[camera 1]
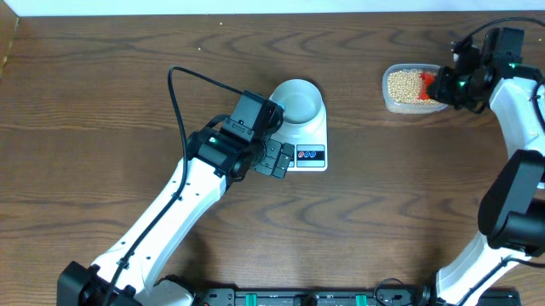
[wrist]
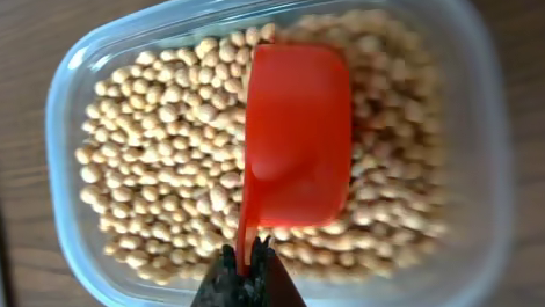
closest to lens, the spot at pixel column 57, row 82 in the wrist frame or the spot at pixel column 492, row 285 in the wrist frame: the spot at pixel column 57, row 82 in the wrist frame
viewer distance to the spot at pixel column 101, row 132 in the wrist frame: 0.153 m
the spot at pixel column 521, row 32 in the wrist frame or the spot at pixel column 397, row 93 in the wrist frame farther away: the spot at pixel column 521, row 32 in the wrist frame
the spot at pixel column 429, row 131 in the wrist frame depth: 0.134 m
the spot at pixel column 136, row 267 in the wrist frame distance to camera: 0.151 m
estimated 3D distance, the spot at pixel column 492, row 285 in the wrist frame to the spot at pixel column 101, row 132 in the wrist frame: 0.184 m
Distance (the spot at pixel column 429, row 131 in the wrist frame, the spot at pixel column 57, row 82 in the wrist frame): 0.142 m
